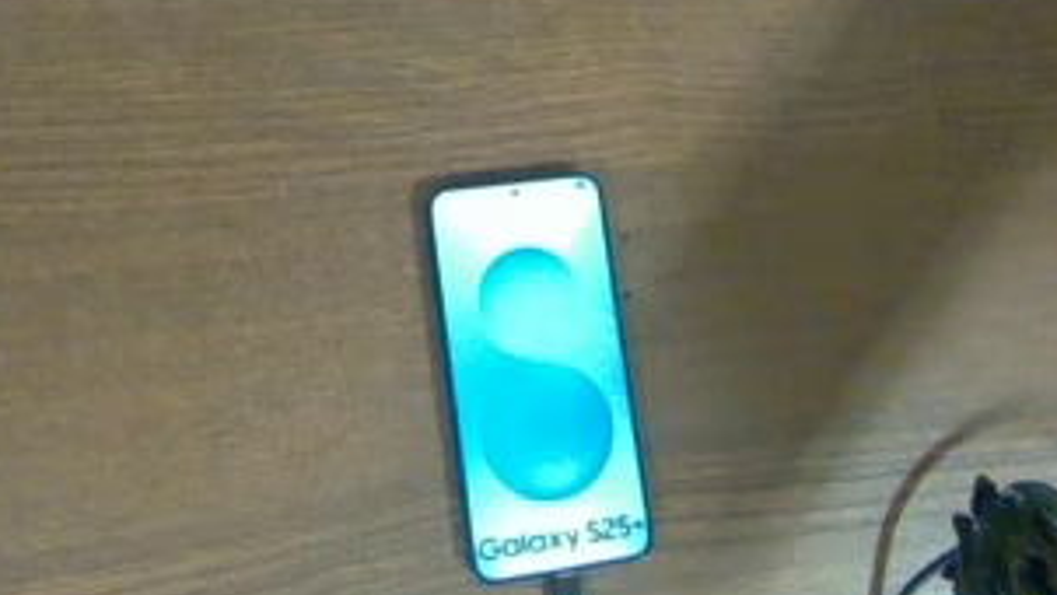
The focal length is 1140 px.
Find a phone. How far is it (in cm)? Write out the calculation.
Location: (516, 229)
Opposite edges: (509, 181), (564, 569)
Size in the image = sqrt((564 - 509)^2 + (569 - 181)^2) = 392 px
True size: about 15.8 cm
Distance = focal length * true size / size in the image = 1140 * 15.8 / 392 = 45.9 cm
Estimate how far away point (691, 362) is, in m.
0.490
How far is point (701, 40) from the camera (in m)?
0.522
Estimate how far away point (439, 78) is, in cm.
49.5
